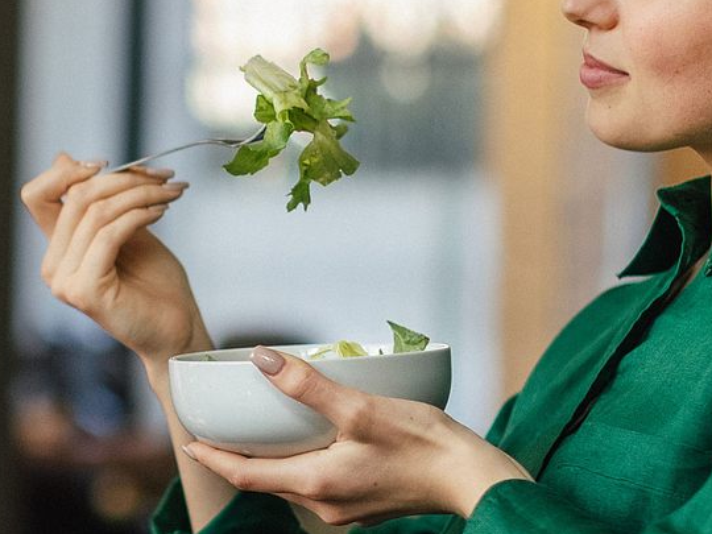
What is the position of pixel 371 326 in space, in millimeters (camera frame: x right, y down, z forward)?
(65, 249, 6904)

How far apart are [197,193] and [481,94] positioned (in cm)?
131

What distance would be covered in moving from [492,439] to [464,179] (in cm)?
546

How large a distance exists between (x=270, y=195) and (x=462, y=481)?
608 centimetres

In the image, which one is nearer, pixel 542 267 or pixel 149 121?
pixel 542 267

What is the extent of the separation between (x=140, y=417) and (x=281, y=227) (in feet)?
3.22

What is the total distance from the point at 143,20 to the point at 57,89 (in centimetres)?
48

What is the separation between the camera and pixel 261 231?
7.04 meters

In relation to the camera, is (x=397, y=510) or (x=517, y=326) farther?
(x=517, y=326)

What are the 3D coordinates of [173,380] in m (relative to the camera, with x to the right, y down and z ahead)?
(-0.12, 0.07, 1.08)

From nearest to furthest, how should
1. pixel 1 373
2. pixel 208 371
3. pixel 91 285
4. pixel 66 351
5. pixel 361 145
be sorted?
pixel 208 371 → pixel 91 285 → pixel 1 373 → pixel 66 351 → pixel 361 145

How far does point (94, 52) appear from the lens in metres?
7.06

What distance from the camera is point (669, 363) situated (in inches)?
44.5

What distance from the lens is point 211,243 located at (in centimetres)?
710

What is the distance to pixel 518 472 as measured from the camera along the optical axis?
101 cm

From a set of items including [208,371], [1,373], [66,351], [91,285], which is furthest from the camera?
[66,351]

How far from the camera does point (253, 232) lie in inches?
278

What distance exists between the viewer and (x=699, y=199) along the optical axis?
134 centimetres

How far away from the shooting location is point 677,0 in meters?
1.16

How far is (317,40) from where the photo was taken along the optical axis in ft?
22.5

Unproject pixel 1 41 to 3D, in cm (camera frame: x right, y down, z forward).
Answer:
(-69, -44, 320)

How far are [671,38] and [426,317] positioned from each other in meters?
5.69

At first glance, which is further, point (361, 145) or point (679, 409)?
point (361, 145)
